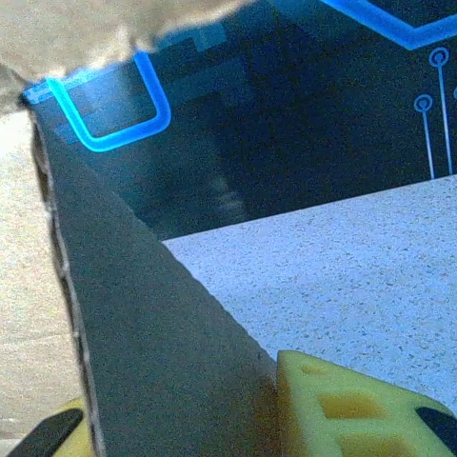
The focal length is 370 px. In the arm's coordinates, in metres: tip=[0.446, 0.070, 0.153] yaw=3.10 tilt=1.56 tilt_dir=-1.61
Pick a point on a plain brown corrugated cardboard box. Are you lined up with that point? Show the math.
Plain brown corrugated cardboard box: at (200, 400)
Spot straight below the gripper: below the image
Error right in the image ≈ 0.000 m
Error up in the image ≈ -0.026 m, after correcting for the viewing angle (in raw pixels, the point is above the landing spot)
Image right, in the arm's axes = (cos(yaw), sin(yaw)) = (cos(3.10), sin(3.10)) = (-0.999, 0.042)
Image up, in the arm's axes = (-sin(yaw), cos(yaw)) = (-0.042, -0.999)
Move = error right × image right + error up × image up = 0.000 × (-0.999, 0.042) + (-0.026) × (-0.042, -0.999) = (0.001, 0.026) m
Target = tip + move = (0.446, 0.070) + (0.001, 0.026) = (0.447, 0.096) m
Length of the move = √(0.001² + 0.026²) = 0.026 m
Lined up (within 0.02 m)? 0.026 ≥ 0.02, so no
